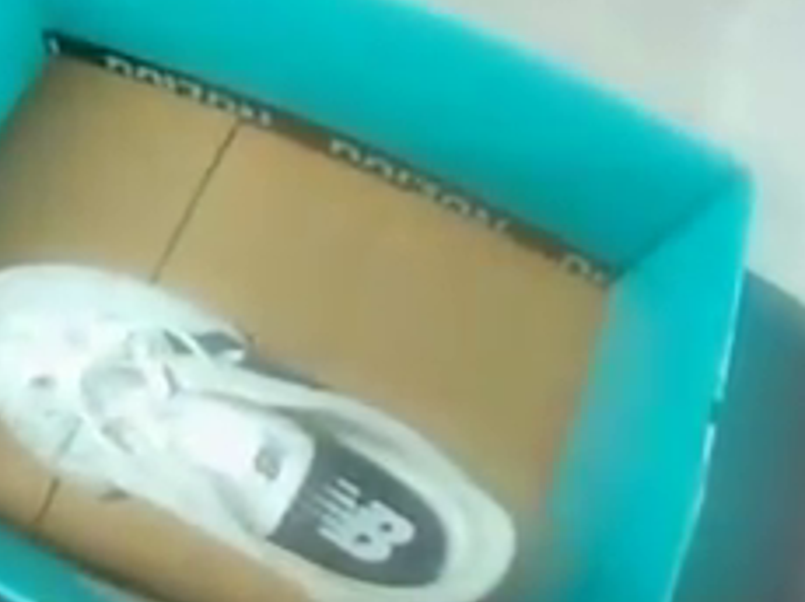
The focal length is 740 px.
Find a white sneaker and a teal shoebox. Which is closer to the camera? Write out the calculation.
White sneaker: pixel (120, 383), depth: about 31.0 cm
Teal shoebox: pixel (477, 113), depth: about 34.8 cm
Compare the depths: 31.0 < 34.8
Closer: white sneaker
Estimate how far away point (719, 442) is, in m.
0.424
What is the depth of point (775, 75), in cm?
152.2
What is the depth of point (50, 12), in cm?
39.5
